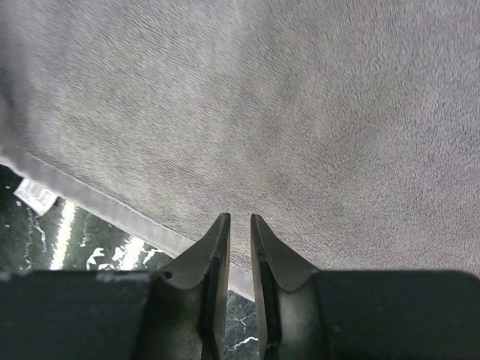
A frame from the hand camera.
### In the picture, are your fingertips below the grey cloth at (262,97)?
yes

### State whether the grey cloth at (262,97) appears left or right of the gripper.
right

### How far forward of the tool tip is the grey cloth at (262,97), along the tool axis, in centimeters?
6.5 centimeters

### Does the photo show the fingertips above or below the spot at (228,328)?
above

